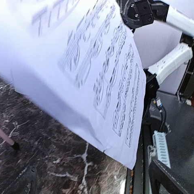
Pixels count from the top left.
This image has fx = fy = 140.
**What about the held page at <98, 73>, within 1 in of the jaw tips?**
Nope

